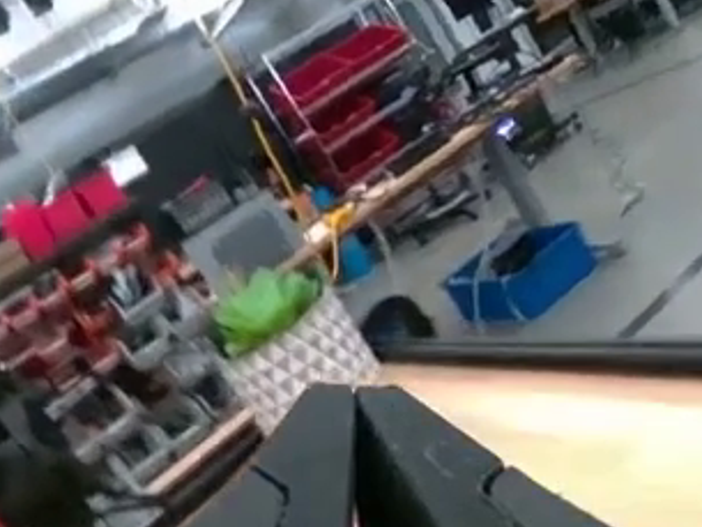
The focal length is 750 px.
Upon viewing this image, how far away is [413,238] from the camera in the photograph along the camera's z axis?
4252mm

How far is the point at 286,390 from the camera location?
2.148 feet

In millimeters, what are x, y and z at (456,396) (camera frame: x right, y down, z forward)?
(91, 117, 656)

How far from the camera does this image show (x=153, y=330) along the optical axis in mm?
2233

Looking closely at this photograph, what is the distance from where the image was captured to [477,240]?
3.58 metres

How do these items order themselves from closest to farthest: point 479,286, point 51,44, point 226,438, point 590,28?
point 226,438 → point 479,286 → point 51,44 → point 590,28

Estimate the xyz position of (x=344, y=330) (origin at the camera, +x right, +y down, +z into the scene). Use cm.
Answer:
(-0.8, 6.1, 68.2)

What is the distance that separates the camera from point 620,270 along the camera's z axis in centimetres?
275.4

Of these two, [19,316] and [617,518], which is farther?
[19,316]

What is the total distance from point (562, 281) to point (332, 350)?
7.603 ft

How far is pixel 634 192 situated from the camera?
11.095 ft

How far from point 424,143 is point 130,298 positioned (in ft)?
4.75

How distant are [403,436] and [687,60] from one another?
532.0 cm

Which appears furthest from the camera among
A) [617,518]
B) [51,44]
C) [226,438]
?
[51,44]

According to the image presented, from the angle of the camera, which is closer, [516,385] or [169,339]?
[516,385]

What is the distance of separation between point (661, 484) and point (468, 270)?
262.1 cm

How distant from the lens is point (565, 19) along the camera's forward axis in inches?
200.92

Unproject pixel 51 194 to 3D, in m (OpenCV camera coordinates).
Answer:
(-0.903, -0.208, 2.158)

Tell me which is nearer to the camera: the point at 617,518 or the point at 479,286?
the point at 617,518

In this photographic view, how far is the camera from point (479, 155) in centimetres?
342.2

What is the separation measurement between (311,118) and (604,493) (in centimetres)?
349.0

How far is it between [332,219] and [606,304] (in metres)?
0.97

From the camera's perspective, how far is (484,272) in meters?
2.90
